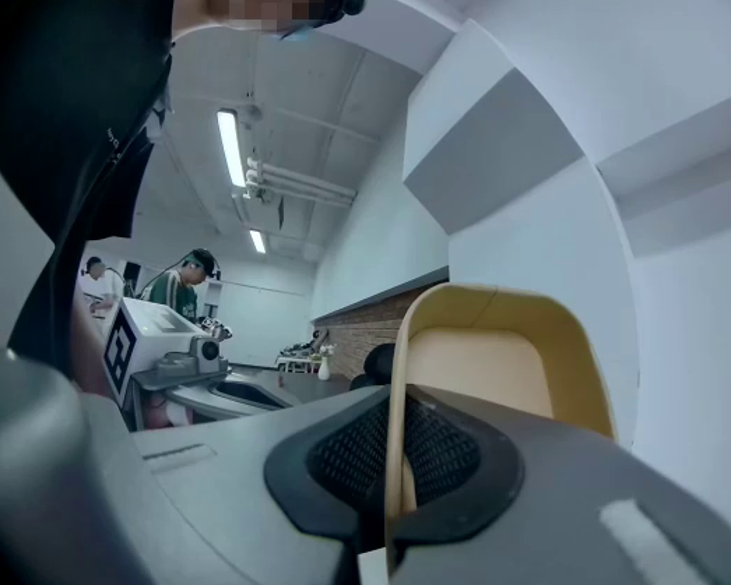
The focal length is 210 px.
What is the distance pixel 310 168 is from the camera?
8.157 ft

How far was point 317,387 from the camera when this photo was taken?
5.061ft

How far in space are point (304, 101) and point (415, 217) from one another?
181.5 cm

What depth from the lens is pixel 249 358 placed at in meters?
4.10

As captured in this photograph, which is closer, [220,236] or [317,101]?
[317,101]

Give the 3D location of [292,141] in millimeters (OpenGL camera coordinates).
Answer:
(-885, 1712, -2081)

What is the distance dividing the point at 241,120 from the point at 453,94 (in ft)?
7.75

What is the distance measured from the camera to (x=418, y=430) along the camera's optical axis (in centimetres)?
8.5

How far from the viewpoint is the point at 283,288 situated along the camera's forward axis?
4521mm

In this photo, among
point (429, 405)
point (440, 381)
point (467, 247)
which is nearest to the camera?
point (429, 405)

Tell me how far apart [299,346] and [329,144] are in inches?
112.67

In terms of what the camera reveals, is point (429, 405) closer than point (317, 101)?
Yes

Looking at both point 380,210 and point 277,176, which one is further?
point 277,176

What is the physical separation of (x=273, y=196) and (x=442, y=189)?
2970 millimetres

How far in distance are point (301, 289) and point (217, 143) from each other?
10.393ft

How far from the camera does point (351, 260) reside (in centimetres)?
202.3

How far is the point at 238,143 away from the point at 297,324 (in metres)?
3.47

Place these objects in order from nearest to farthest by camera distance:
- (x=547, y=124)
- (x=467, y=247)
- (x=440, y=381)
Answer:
(x=440, y=381), (x=547, y=124), (x=467, y=247)

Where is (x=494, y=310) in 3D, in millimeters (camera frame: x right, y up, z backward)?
(85, -13, -124)

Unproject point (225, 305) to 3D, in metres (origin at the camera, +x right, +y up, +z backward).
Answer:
(-2.970, -0.287, -4.168)

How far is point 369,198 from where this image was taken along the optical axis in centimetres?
179.9

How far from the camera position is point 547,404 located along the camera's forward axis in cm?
11.5

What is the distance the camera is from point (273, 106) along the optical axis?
1609mm
